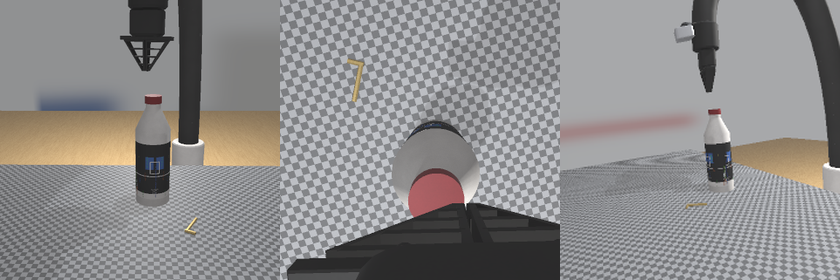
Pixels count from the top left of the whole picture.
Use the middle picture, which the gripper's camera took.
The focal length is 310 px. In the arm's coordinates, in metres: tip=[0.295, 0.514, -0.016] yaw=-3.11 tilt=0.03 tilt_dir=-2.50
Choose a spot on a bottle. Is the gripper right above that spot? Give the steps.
Bottle: pixel (435, 180)
Going straight down, the gripper lands at: (457, 188)
Offset right in the picture ~ -0.012 m
Offset up in the picture ~ 0.004 m
Picture right, in the arm's axes = (cos(yaw), sin(yaw)) = (cos(-3.11), sin(-3.11)) = (-1.000, -0.032)
Picture up, in the arm's axes = (-sin(yaw), cos(yaw)) = (0.032, -1.000)
Move = offset right * picture right + offset up * picture up = -0.012 * (-1.000, -0.032) + 0.004 * (0.032, -1.000) = (0.012, -0.004) m
Goal = tip + move = (0.295, 0.514) + (0.012, -0.004) = (0.307, 0.510) m
Distance to move = sqrt(0.012**2 + (-0.004)**2) = 0.013 m
Lined up (within 0.02 m)? 0.013 < 0.02, so yes
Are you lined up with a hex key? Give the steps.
Hex key: pixel (357, 77)
Going straight down, the gripper lands at: (457, 188)
Offset right in the picture ~ -0.094 m
Offset up in the picture ~ 0.073 m
Picture right, in the arm's axes = (cos(yaw), sin(yaw)) = (cos(-3.11), sin(-3.11)) = (-1.000, -0.032)
Picture up, in the arm's axes = (-sin(yaw), cos(yaw)) = (0.032, -1.000)
Move = offset right * picture right + offset up * picture up = -0.094 * (-1.000, -0.032) + 0.073 * (0.032, -1.000) = (0.096, -0.070) m
Goal = tip + move = (0.295, 0.514) + (0.096, -0.070) = (0.391, 0.444) m
Distance to move = sqrt(0.096**2 + (-0.070)**2) = 0.119 m
Lined up (within 0.02 m)? 0.119 >= 0.02, so no
